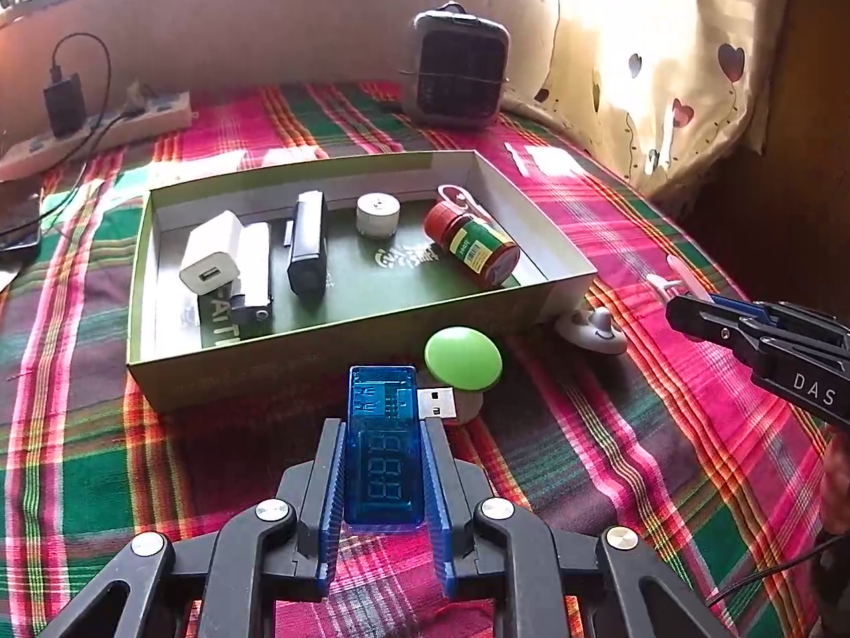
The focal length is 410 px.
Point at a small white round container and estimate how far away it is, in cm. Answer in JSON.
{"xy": [377, 213], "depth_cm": 24.9}
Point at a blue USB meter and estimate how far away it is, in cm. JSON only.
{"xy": [382, 444], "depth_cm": 11.2}
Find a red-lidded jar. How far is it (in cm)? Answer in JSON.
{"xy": [471, 245], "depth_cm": 22.6}
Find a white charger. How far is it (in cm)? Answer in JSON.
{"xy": [211, 262], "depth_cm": 20.1}
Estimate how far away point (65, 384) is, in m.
0.168
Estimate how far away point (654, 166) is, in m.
0.488
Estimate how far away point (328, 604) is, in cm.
12.3
